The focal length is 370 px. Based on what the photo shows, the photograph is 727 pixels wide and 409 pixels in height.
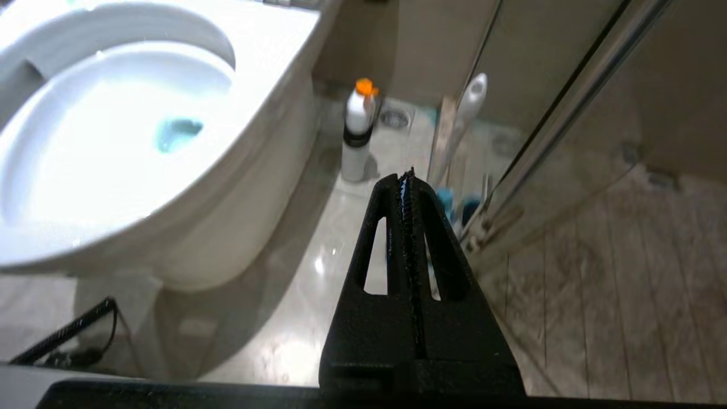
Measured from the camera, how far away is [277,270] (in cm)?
76.3

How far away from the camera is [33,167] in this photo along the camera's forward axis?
0.477 meters

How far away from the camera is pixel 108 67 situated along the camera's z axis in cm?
56.7

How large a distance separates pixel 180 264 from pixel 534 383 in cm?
66.2

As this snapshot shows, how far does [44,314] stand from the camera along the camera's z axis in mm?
685

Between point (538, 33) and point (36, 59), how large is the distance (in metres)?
0.884

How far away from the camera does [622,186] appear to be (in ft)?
3.154

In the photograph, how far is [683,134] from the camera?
88.8 centimetres

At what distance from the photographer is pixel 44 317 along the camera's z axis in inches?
26.87

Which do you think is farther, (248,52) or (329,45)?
(329,45)

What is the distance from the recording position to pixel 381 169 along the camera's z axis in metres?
0.928

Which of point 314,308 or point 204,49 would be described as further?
point 314,308

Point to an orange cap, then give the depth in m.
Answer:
(364, 87), 0.679 m

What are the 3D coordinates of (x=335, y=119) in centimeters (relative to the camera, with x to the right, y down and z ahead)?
(-8.0, -23.0, 100.6)

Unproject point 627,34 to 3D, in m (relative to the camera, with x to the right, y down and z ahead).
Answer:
(0.179, -0.114, 0.247)

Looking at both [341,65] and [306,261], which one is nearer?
[306,261]

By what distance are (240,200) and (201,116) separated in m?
0.166

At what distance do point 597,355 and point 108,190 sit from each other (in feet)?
2.984
